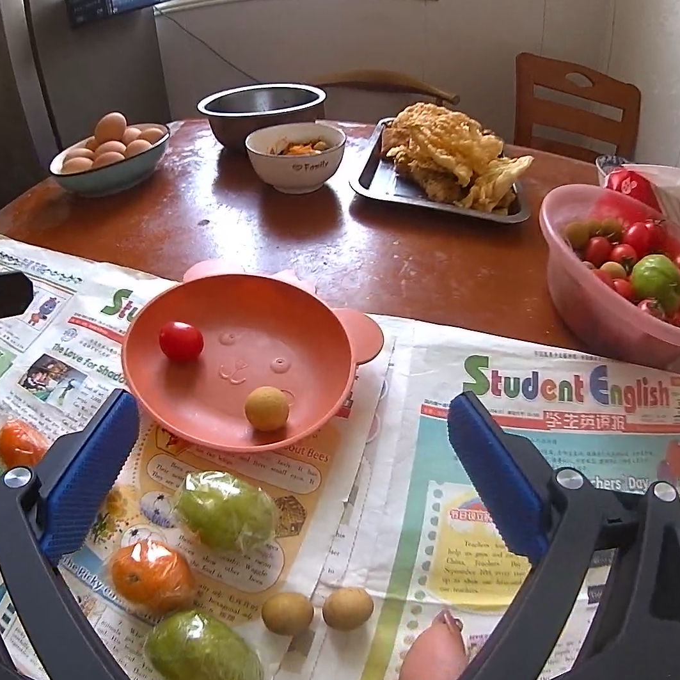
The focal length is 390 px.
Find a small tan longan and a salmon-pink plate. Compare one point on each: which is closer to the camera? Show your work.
Small tan longan: at (267, 409), depth ≈ 21.2 cm
Salmon-pink plate: at (196, 385), depth ≈ 25.0 cm
Comparison: 21.2 < 25.0
Answer: small tan longan
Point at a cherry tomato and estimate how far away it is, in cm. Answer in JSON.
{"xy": [181, 340], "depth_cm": 25.2}
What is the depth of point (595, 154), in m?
0.838
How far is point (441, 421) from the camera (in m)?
0.221
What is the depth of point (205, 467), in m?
0.208
